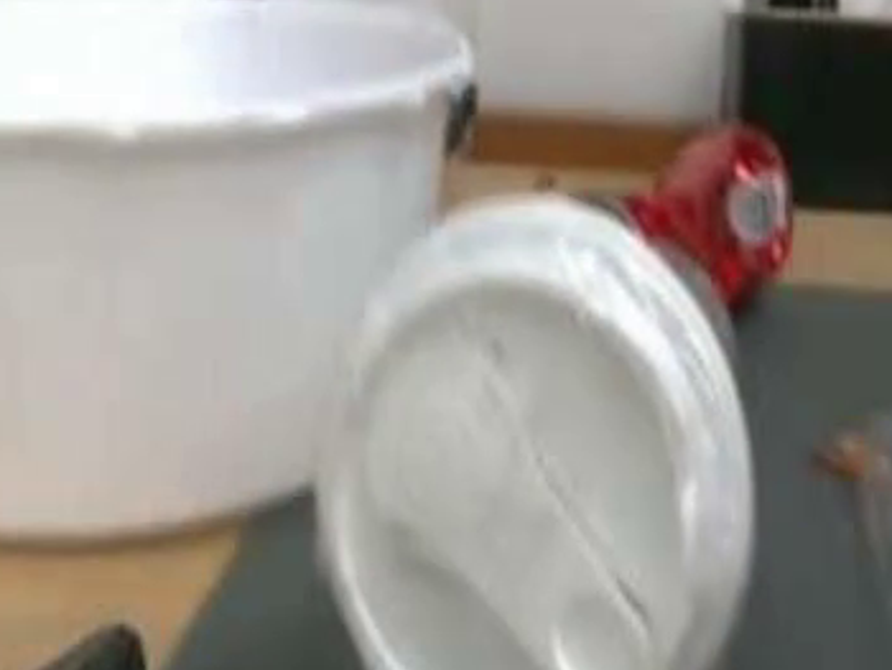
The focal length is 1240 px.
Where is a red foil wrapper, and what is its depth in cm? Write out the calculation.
Pixel: (722, 205)
Endpoints: (676, 156), (784, 264)
Size in the image = √((784 − 676)² + (264 − 156)²) = 153 px
Physical size ≈ 5.8 cm
Depth = focal length × physical size / size in the image = 1240 × 5.8 / 153 = 47.0 cm
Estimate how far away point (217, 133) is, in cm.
29.7
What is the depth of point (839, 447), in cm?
40.2
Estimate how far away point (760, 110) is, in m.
0.664
